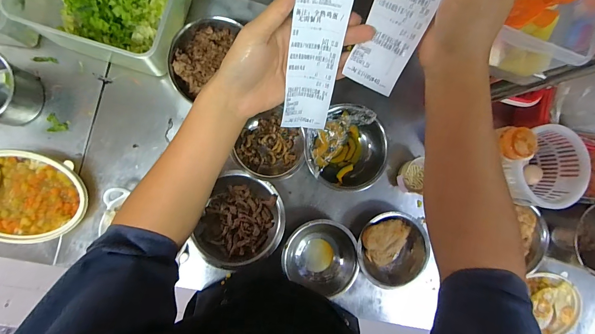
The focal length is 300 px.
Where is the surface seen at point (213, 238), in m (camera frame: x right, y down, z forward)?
(-0.178, 0.150, 0.634)

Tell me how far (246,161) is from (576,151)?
71.8 cm

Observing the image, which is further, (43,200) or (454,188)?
(43,200)

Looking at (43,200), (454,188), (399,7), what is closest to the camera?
(399,7)

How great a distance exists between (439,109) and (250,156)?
0.43m

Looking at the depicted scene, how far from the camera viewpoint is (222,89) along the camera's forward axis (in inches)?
11.74

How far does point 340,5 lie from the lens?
0.920ft

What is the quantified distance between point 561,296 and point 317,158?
69.1cm

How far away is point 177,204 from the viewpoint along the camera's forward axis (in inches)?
13.52

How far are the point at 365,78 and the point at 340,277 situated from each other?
476mm

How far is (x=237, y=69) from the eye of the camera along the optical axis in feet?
0.93

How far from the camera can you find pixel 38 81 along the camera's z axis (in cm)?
61.4

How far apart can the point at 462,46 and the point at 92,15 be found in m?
0.70

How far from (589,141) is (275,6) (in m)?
0.83

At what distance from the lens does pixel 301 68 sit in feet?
1.06

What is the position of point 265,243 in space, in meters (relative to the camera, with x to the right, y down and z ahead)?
(-0.067, 0.161, 0.637)

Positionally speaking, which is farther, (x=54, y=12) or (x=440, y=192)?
(x=54, y=12)

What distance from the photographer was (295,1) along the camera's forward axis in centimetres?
27.6

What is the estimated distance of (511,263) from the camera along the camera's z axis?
30.1 cm

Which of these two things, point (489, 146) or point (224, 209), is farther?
point (224, 209)

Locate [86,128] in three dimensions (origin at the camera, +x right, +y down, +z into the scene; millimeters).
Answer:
(-439, -80, 626)

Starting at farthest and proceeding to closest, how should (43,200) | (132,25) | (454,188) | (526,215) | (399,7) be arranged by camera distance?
(526,215), (132,25), (43,200), (454,188), (399,7)

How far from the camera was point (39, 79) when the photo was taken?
614 millimetres
